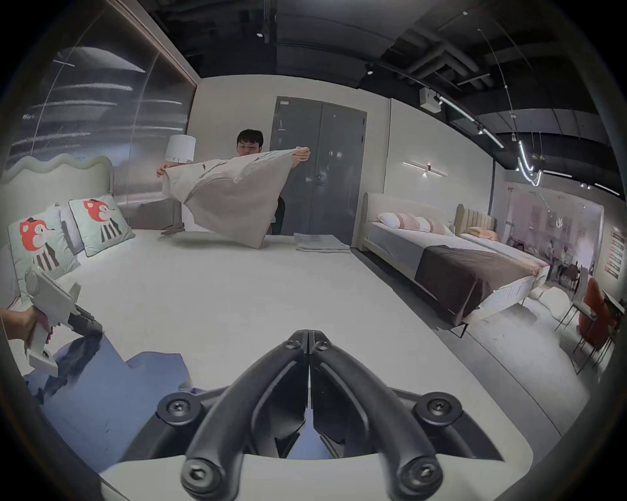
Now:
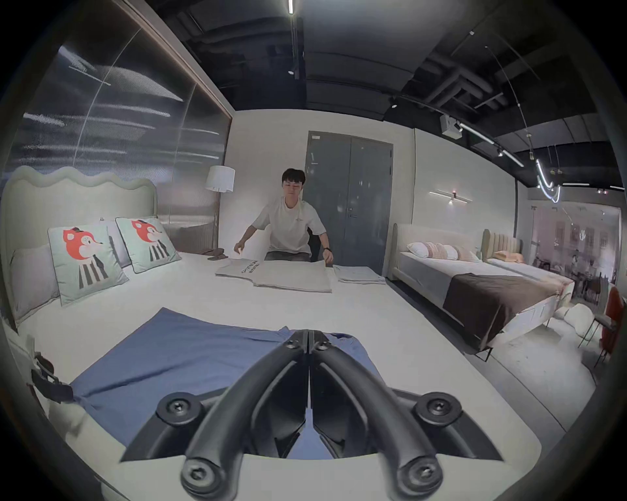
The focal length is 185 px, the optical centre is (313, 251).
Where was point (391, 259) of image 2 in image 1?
[361, 229]
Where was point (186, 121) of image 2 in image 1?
[146, 92]
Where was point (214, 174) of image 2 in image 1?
[173, 144]
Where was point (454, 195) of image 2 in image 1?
[428, 167]
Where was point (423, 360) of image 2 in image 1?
[390, 347]
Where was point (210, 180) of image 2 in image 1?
[169, 151]
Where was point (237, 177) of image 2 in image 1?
[198, 146]
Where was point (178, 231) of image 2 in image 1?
[138, 209]
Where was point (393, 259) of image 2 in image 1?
[363, 230]
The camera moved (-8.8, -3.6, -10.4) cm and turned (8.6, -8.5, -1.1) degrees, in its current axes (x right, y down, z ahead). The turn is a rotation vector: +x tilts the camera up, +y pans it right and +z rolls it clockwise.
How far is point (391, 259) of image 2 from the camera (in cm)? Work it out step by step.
Match in image 1: (361, 229)
Lens distortion: small
With the camera's turn undone = (361, 229) rotated by (-8.6, 8.5, 1.1) degrees = (391, 258)
Shift in y = 258 − 259 = -1 px, too small to triangulate
Depth ≈ 287.7 cm
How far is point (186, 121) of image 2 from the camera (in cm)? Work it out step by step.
Match in image 1: (146, 92)
Lens distortion: too large to triangulate
Depth ≈ 147.5 cm
